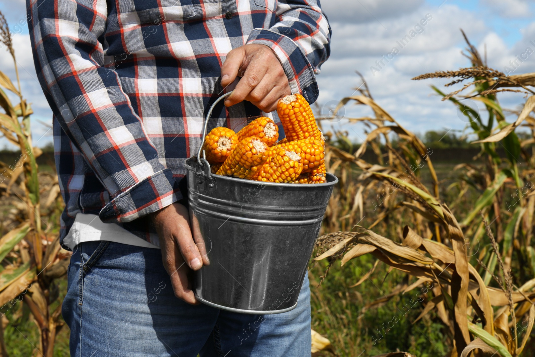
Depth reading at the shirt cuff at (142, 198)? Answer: The depth is 95.2 cm.
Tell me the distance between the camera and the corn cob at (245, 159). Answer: I'd estimate 90.3 cm.
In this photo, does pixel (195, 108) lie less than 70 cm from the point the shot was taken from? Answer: no
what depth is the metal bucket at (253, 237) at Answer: It's roughly 93.4 cm from the lens.
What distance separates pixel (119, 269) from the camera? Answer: Maybe 101.2 cm.
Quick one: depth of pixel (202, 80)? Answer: The camera is 103.1 cm from pixel (202, 80).
